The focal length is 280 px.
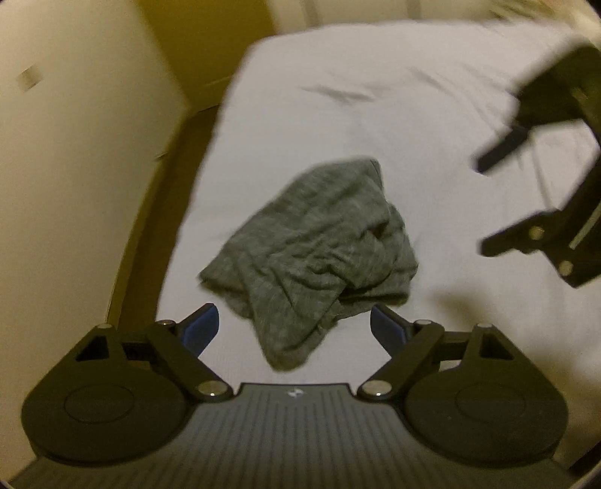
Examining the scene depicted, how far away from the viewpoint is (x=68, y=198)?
2.838ft

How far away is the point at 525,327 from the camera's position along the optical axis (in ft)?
0.692

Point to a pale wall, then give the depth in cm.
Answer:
(75,188), 91.1 cm

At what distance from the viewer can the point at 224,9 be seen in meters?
1.327

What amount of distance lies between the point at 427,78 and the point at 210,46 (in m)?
1.742

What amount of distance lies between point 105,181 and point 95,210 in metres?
0.172

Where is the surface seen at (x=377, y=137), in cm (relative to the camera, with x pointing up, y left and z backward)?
(15.8, -12.0, -38.8)

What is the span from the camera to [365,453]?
0.042 metres

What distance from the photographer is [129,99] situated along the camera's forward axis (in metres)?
1.296

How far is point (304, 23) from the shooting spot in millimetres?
1414

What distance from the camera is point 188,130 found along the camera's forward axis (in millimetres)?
1859

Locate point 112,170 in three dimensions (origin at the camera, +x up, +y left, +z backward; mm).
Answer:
(368, 940, -1160)

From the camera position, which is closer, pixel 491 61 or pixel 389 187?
pixel 389 187

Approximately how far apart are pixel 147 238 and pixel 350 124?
1.252 m

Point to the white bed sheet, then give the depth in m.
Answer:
[338, 94], 0.463 m

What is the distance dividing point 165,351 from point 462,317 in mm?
263

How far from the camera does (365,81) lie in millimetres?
476

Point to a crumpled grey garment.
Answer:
[312,245]

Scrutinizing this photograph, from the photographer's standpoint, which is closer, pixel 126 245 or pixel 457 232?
pixel 457 232

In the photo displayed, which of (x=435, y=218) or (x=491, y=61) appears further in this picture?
(x=491, y=61)
